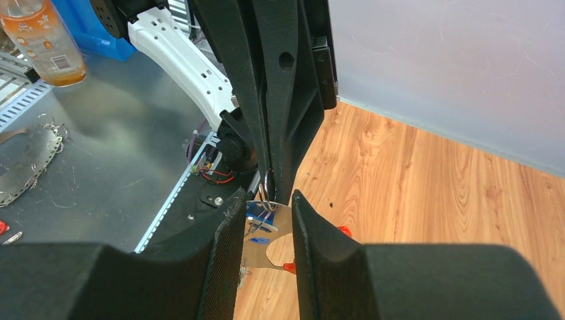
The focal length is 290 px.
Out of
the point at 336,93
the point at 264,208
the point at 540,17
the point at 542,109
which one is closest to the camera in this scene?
the point at 264,208

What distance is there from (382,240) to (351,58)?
0.390 meters

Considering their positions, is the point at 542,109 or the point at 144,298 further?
the point at 542,109

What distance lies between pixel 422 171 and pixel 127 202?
550 millimetres

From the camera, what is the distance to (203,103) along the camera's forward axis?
419mm

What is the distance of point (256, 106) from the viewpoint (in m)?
0.157

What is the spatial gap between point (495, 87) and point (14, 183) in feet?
2.908

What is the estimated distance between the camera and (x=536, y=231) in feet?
1.745

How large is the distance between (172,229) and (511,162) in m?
0.700

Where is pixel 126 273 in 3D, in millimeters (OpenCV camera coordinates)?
(-21, 15, 38)

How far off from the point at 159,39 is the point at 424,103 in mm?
560

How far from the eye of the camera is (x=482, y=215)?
0.537m

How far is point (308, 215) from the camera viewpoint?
104mm

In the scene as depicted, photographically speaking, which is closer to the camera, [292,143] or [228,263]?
[228,263]

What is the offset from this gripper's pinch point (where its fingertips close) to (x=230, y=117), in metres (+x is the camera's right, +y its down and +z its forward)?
(-0.062, -0.076, 0.250)

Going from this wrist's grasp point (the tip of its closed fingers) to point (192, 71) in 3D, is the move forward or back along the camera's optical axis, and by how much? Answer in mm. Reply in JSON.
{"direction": "forward", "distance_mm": 261}

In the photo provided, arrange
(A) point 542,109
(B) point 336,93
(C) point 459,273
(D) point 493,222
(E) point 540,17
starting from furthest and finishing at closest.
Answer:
(A) point 542,109, (D) point 493,222, (E) point 540,17, (B) point 336,93, (C) point 459,273

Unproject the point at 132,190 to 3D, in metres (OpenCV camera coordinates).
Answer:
(-0.248, 0.054, 0.481)

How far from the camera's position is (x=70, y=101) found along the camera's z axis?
56.4 cm

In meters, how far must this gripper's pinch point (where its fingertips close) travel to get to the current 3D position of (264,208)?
0.016

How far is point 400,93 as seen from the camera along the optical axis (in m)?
0.657

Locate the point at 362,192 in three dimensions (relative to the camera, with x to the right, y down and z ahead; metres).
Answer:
(0.153, 0.063, 0.534)

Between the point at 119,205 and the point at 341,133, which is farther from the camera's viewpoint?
the point at 341,133

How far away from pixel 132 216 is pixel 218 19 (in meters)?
0.410

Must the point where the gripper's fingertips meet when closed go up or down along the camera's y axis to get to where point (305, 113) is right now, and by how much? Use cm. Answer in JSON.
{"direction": "up", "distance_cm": 4.8}

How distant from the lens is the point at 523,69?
527 mm

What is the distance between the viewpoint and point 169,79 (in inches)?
24.59
